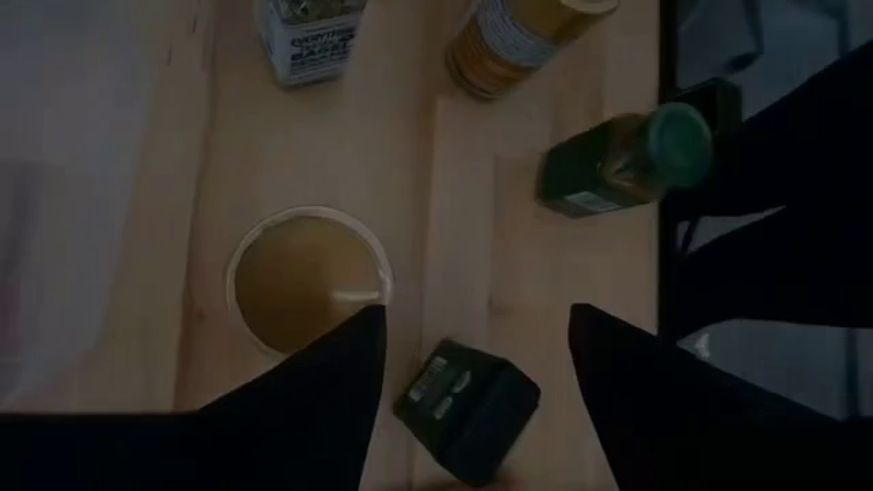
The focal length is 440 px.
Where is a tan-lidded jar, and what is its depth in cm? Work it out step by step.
Location: (307, 278)
Endpoints: (230, 311), (373, 235)
Size in the image = sqrt((373 - 230)^2 + (311 - 235)^2) = 162 px
Actual size: about 5.8 cm
Depth = focal length * actual size / size in the image = 440 * 5.8 / 162 = 15.8 cm
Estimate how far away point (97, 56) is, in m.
0.238
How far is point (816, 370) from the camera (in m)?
1.456
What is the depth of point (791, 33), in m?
1.620
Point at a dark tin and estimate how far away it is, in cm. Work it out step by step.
Location: (464, 408)
Endpoints: (433, 457), (502, 359)
Size in the image = sqrt((502 - 433)^2 + (457 - 359)^2) = 120 px
Actual size: about 5.8 cm
Depth = focal length * actual size / size in the image = 440 * 5.8 / 120 = 21.3 cm
